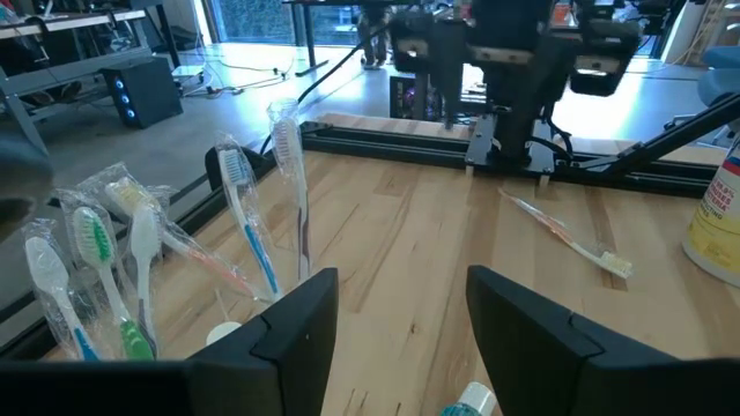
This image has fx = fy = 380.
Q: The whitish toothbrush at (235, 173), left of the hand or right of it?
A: Left
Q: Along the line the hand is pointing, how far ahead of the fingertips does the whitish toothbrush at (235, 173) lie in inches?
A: 8 in
